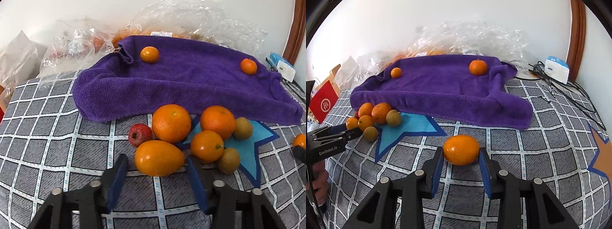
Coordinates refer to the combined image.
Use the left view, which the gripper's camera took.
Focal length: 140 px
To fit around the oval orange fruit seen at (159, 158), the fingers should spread 29 millimeters.
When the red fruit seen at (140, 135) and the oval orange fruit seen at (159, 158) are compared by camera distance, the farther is the red fruit.
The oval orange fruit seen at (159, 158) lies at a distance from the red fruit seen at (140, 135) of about 33 millimeters.
